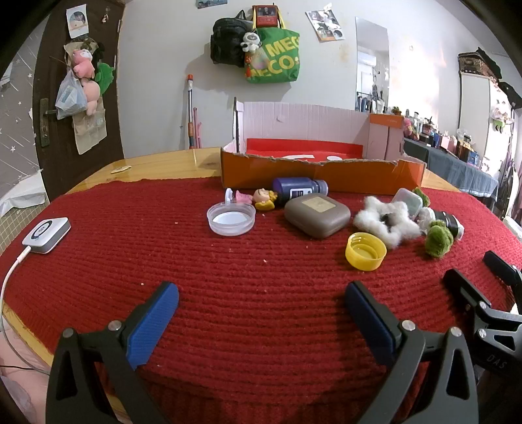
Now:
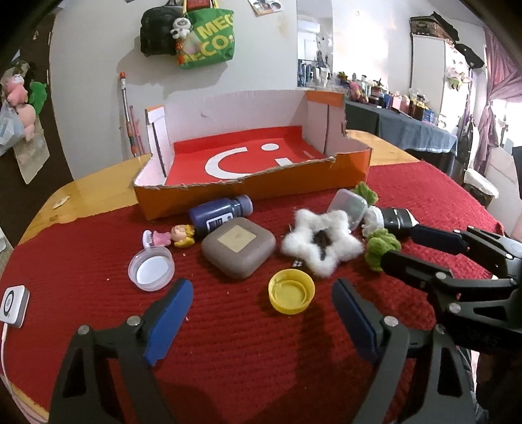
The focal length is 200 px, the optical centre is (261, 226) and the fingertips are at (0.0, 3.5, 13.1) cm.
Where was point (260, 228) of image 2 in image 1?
[337, 202]
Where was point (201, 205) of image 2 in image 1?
[284, 178]
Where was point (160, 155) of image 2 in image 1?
[238, 143]
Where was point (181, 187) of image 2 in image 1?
[271, 159]
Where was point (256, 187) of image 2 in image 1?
[332, 176]
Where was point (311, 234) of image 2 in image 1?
[378, 216]
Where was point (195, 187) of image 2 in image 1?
[283, 160]
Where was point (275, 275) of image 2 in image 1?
[351, 236]
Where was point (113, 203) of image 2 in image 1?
[181, 175]
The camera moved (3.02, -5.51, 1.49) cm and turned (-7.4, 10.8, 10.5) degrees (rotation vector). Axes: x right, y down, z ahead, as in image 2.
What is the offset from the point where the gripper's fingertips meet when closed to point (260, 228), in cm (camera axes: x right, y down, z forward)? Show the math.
In image 1: (337, 202)
Lens distortion: small
Corrected for the turn = (337, 202) rotated by (7.4, -10.8, -10.5) degrees = (290, 167)
Shift in y = 167 - 228 = -61 px
Pixels from centre = 167 - 226 = -59 px
Depth = (focal length * move down - pixels from centre * move ahead) / shift = (200 * (-5.51) - (-59) * 1.49) / (-61) = (-1102 - (-87.91)) / (-61) = -1014.09 / (-61) = 16.6 cm
Right of the camera = (x - centre x) * depth / focal length = (260 - 261) * 16.6 / 200 = -0.1 cm
Down from the camera = (y - centre y) * depth / focal length = (228 - 226) * 16.6 / 200 = 0.2 cm
From the fingertips = (right, down, depth) - fingertips = (-0.1, 0.2, 16.6) - (0.0, 3.5, 13.1) = (-0.1, -3.3, 3.5) cm
Is that point where the fingertips would close? no
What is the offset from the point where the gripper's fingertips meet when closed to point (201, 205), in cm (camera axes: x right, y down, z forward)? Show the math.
In image 1: (284, 178)
Lens distortion: small
Corrected for the turn = (284, 178) rotated by (7.4, -10.8, -10.5) degrees = (235, 150)
Shift in y = 150 - 205 = -55 px
Pixels from centre = 150 - 226 = -76 px
Depth = (focal length * move down - pixels from centre * move ahead) / shift = (200 * (-5.51) - (-76) * 1.49) / (-55) = (-1102 - (-113.24)) / (-55) = -988.76 / (-55) = 18.0 cm
Right of the camera: about -5.6 cm
Down from the camera: about -1.9 cm
From the fingertips = (right, down, depth) - fingertips = (-5.6, -1.9, 18.0) - (0.0, 3.5, 13.1) = (-5.6, -5.4, 4.9) cm
Is that point where the fingertips would close? no
